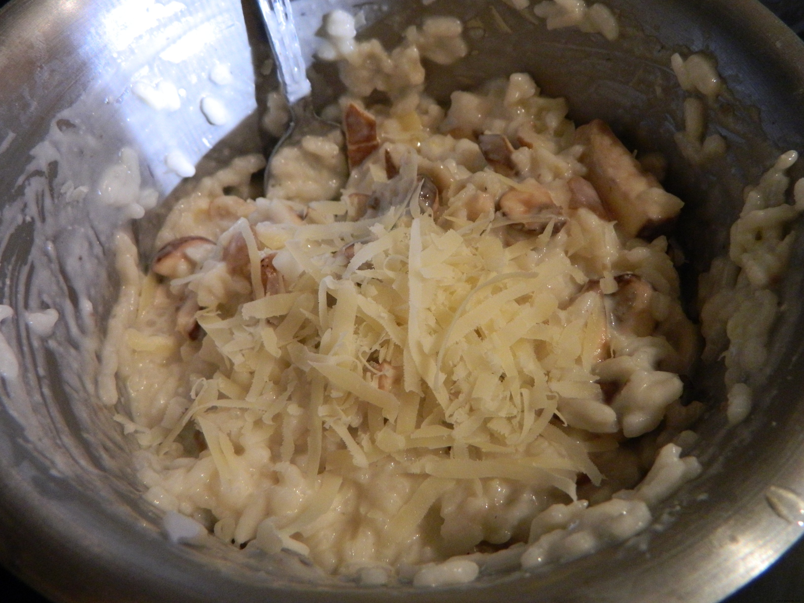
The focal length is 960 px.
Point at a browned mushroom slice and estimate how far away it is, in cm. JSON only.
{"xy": [625, 183], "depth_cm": 25.6}
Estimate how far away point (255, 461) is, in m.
0.232
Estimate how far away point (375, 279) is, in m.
0.235
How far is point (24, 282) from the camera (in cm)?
23.6
